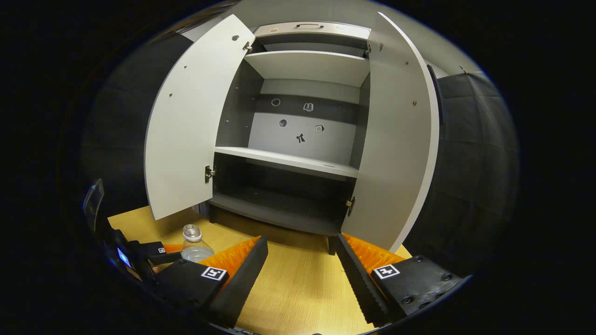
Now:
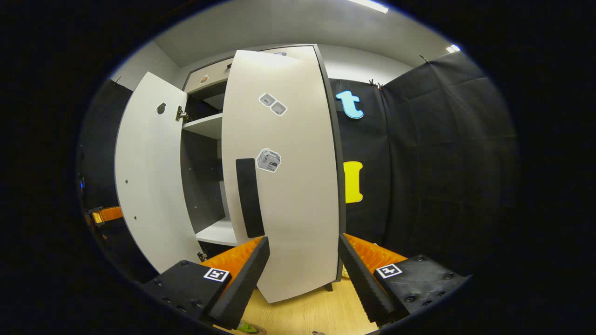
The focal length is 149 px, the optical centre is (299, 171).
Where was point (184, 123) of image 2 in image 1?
[246, 54]
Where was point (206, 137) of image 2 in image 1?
[258, 73]
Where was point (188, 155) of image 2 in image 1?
[240, 79]
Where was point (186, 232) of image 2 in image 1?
[208, 142]
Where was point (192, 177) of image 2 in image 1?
[235, 97]
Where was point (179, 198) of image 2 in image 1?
[218, 105]
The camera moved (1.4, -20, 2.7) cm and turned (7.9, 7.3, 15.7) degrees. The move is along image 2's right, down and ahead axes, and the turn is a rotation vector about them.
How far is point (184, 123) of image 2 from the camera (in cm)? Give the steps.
Same point in image 1: (246, 54)
Lens distortion: too large to triangulate
Depth by eye ≈ 38.4 cm
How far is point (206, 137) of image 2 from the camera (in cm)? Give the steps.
Same point in image 1: (258, 73)
Lens distortion: too large to triangulate
Depth by eye ≈ 54.1 cm
